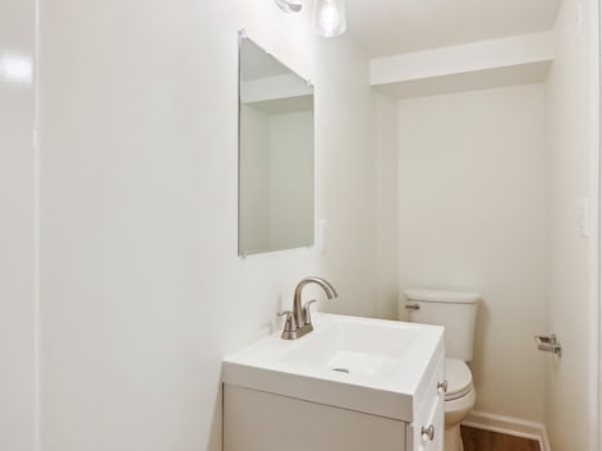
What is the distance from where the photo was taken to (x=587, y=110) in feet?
4.42

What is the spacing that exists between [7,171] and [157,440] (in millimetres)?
676

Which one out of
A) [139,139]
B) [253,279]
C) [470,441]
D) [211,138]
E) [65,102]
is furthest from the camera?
[470,441]

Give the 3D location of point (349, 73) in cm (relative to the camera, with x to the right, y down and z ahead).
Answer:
(27, -84, 216)

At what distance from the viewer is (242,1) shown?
126 centimetres

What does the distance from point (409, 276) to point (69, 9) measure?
8.10 ft

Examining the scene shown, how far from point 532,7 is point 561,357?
5.41 ft

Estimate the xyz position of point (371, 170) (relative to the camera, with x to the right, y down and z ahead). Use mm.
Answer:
(436, -343, 2445)

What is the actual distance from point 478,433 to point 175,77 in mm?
2638

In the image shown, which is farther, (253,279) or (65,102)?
(253,279)

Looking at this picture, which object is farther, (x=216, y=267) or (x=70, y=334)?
(x=216, y=267)

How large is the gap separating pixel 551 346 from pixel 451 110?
5.09 feet

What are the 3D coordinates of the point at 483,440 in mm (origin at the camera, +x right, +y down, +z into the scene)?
(1092, 1282, 2400)

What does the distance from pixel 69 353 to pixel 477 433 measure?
2540 mm

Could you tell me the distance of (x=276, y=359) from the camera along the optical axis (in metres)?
1.18

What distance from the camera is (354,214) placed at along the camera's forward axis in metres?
2.19

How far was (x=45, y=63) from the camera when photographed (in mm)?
656

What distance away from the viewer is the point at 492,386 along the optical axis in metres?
2.52

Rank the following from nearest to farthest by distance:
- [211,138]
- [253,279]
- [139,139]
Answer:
[139,139]
[211,138]
[253,279]

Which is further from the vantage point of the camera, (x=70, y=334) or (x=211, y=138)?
(x=211, y=138)

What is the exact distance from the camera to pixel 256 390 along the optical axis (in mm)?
1112

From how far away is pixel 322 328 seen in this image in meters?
1.50

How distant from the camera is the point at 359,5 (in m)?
1.88
